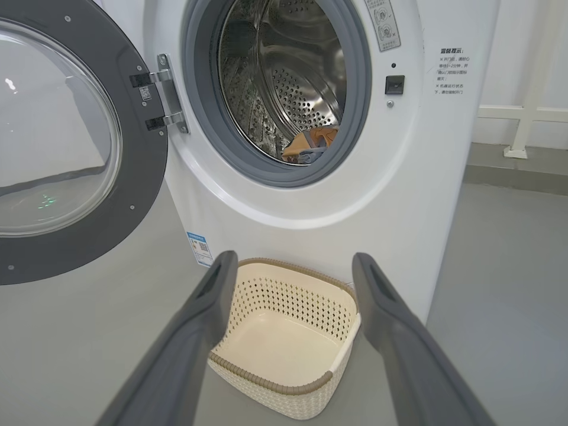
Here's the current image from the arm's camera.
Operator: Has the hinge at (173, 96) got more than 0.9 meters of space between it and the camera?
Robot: no
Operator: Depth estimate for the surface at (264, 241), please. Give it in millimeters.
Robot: around 586 millimeters
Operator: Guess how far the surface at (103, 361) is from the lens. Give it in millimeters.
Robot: around 577 millimeters
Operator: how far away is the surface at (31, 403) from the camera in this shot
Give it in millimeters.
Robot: around 512 millimeters
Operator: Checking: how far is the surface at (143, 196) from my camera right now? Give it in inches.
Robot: around 21 inches
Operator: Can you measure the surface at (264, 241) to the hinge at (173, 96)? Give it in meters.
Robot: around 0.32 meters
